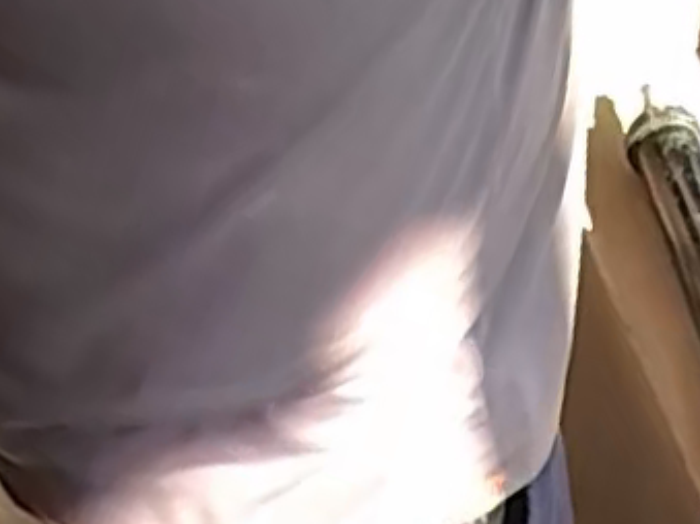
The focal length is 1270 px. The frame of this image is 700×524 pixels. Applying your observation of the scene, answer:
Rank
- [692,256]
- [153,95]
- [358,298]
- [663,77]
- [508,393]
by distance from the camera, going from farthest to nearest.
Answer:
[663,77] → [692,256] → [508,393] → [358,298] → [153,95]

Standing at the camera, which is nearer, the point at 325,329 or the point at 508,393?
the point at 325,329

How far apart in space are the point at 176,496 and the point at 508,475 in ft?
0.58

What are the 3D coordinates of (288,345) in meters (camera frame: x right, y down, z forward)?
(-0.027, 0.038, 0.584)

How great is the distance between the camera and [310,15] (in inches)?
18.91

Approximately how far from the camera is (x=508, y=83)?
570mm

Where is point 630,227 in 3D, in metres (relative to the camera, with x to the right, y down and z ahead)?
(0.221, -0.027, 0.987)

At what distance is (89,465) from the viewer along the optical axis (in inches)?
25.73

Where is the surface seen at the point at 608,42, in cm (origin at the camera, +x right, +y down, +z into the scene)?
(21.1, -18.1, 102.9)

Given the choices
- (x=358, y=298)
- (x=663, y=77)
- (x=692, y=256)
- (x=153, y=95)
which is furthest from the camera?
(x=663, y=77)

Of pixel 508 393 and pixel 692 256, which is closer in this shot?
pixel 508 393

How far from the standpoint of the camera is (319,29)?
1.592 ft

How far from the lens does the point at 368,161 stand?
1.750 ft

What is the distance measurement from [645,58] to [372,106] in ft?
2.23

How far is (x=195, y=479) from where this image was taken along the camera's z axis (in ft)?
2.12

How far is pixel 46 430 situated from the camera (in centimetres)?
65.8

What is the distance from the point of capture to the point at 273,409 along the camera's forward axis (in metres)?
0.61

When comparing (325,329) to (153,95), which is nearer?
(153,95)

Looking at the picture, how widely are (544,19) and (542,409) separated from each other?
233 millimetres

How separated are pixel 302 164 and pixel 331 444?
6.37 inches

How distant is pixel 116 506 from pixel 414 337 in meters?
0.18

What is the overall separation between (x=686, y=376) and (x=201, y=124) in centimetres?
48.6

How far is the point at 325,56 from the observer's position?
19.43 inches
